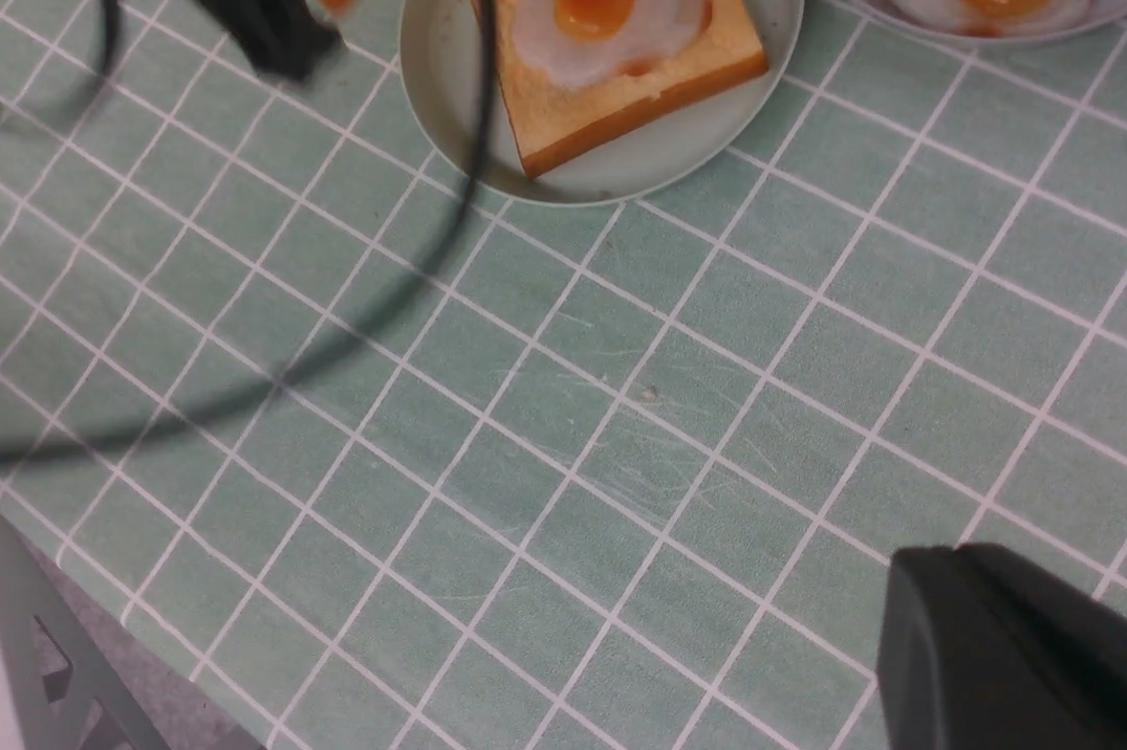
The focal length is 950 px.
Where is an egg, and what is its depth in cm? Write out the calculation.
Position in the image: (582, 36)
Edges: (512, 42), (692, 42)
Span in pixels = 692 − 512 = 180 px
Real span ≈ 8.2 cm
Distance = focal length × real span ÷ span in pixels = 950 × 8.2 ÷ 180 = 43.3 cm
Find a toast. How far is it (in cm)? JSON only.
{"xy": [568, 119], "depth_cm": 43.2}
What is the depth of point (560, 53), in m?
0.430
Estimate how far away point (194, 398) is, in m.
0.477
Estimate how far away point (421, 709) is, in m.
0.411
